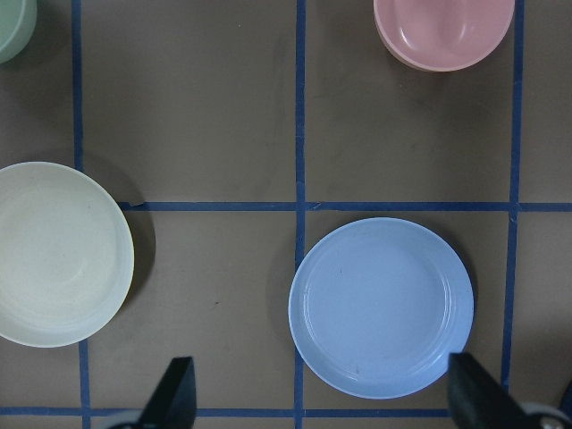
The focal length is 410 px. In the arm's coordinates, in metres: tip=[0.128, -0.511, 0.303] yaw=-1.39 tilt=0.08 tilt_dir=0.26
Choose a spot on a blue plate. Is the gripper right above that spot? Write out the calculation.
Blue plate: at (380, 306)
Where the gripper would land: (302, 265)
Error right in the image ≈ 0.090 m
Error up in the image ≈ -0.051 m
Image right, in the arm's axes = (cos(yaw), sin(yaw)) = (cos(-1.39), sin(-1.39)) = (0.180, -0.984)
Image up, in the arm's axes = (-sin(yaw), cos(yaw)) = (0.984, 0.180)
Move = error right × image right + error up × image up = 0.090 × (0.180, -0.984) + (-0.051) × (0.984, 0.180) = (-0.034, -0.098) m
Target = tip + move = (0.128, -0.511) + (-0.034, -0.098) = (0.094, -0.609) m
Length of the move = √((-0.034)² + (-0.098)²) = 0.104 m
Lined up (within 0.02 m)? 0.104 ≥ 0.02, so no
